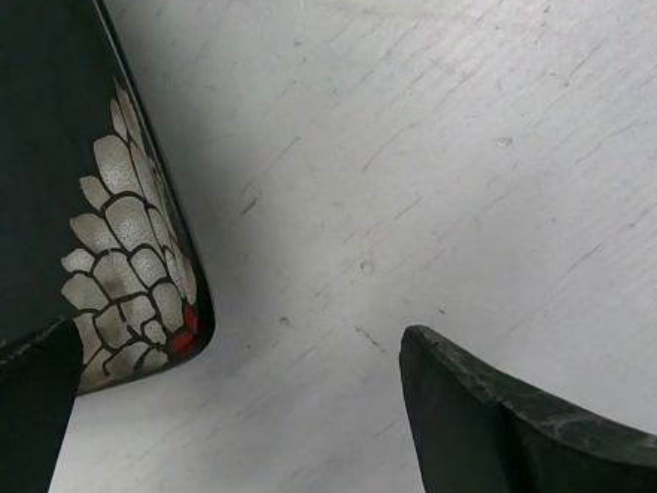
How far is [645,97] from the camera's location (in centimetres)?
16.5

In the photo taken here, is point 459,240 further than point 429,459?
Yes

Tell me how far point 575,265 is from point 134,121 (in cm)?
13.0

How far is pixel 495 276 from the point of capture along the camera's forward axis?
0.595ft

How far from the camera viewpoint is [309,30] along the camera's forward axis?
0.603 feet

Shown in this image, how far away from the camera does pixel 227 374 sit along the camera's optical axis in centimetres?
21.1

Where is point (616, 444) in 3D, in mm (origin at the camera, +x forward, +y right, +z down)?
(77, 36, 25)

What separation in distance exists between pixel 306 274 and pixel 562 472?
5.16 inches

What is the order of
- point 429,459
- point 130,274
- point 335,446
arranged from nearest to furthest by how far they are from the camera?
point 429,459
point 130,274
point 335,446

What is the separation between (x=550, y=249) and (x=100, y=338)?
0.444 ft

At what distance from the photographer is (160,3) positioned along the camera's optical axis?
0.638ft

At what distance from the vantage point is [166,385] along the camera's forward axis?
0.717 ft

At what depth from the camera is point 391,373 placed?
0.638 feet

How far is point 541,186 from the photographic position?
0.17 m

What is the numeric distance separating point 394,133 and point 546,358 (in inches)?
3.20

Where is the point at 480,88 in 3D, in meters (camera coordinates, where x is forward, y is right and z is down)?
(0.174, 0.043, -0.045)

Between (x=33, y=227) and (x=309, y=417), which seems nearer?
(x=33, y=227)

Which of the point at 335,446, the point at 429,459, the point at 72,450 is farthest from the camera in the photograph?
the point at 72,450

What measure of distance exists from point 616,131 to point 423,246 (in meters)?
0.06

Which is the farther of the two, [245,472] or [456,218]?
[245,472]

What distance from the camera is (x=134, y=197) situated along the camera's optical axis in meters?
0.16

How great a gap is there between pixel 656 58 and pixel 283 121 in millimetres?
103

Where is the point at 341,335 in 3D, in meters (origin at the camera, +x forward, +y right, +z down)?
(0.197, 0.004, 0.030)
